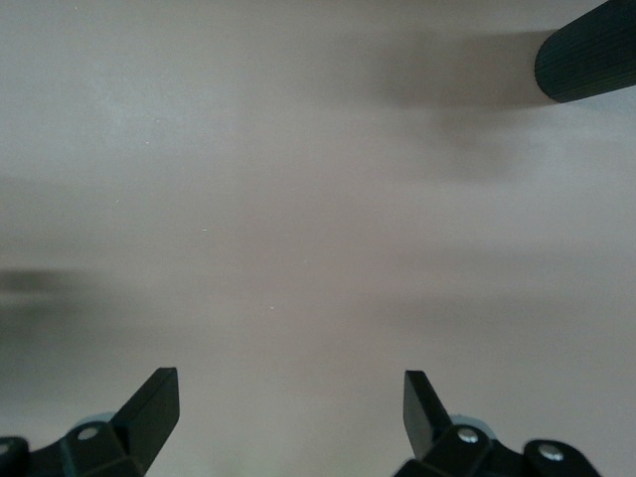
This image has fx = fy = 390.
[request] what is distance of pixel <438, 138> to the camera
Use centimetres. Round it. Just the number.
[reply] 53
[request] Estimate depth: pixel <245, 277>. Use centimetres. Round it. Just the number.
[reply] 57
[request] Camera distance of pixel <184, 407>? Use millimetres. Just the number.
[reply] 618
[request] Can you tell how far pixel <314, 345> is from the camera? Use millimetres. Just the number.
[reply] 593
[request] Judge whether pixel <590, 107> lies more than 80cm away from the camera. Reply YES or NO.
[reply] NO
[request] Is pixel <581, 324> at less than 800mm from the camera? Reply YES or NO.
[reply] YES
